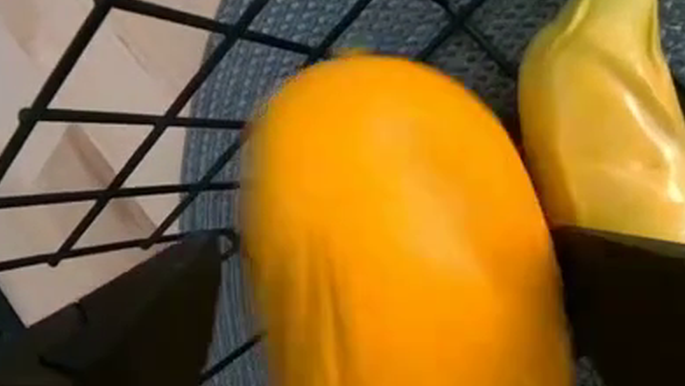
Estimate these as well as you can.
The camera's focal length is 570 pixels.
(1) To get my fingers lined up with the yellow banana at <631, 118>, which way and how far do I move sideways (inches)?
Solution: About 1.7 in right.
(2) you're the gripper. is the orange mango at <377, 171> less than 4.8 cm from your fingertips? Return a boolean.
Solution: True
